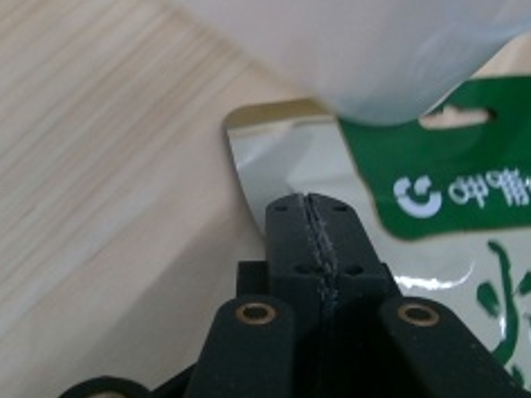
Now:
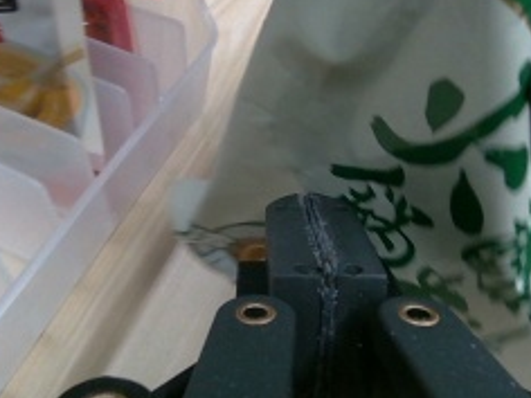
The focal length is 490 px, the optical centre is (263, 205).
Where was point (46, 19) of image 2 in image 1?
out of view
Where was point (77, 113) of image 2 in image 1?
out of view
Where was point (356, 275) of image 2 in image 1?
on the gripper
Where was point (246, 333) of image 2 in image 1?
on the gripper
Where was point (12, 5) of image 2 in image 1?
out of view
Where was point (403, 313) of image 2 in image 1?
on the gripper
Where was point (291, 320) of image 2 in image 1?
on the gripper
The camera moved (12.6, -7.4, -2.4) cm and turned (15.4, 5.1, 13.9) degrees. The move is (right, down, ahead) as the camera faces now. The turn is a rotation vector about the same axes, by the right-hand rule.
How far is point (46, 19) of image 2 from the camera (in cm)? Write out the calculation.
Match in image 1: out of view, so can't triangulate
Depth ≈ 15.8 cm
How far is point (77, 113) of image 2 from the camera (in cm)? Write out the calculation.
Match in image 1: out of view, so can't triangulate
Depth ≈ 18.4 cm
